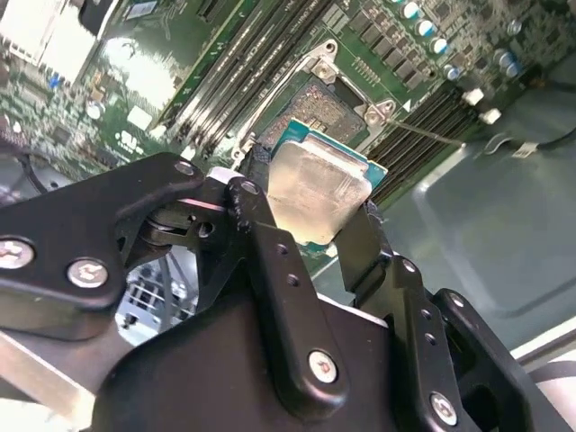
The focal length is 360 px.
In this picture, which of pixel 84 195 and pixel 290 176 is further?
pixel 290 176

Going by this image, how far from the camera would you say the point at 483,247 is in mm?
203

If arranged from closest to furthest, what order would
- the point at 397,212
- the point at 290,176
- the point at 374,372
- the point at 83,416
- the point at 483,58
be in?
the point at 83,416
the point at 374,372
the point at 290,176
the point at 483,58
the point at 397,212

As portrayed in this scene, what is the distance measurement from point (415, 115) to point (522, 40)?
0.246 ft

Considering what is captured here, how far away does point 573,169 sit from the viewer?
0.612 ft

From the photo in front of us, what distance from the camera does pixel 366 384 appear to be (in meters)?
0.072

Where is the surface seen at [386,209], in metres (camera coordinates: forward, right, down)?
(0.286, 0.080, -0.004)

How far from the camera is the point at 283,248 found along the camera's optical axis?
8.9 cm

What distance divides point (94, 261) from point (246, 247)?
0.035 meters

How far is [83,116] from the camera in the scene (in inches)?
9.35

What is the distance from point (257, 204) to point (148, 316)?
17.8 centimetres

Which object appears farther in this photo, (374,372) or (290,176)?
(290,176)

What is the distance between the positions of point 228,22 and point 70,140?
14.5cm

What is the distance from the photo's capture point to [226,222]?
10.7cm

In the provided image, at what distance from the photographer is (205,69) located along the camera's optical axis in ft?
0.694

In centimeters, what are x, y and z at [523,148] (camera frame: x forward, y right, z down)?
(21.7, 14.5, -4.1)

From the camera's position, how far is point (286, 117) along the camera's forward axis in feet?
0.784
